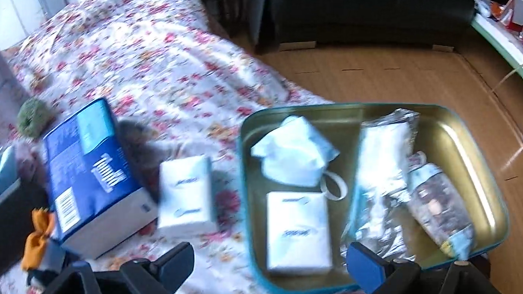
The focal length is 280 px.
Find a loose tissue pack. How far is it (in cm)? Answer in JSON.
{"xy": [186, 190], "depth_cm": 25.0}
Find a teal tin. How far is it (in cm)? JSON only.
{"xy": [452, 127], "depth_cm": 33.6}
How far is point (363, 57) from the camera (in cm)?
106.8
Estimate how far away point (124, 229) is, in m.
0.24
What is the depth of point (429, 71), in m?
1.04
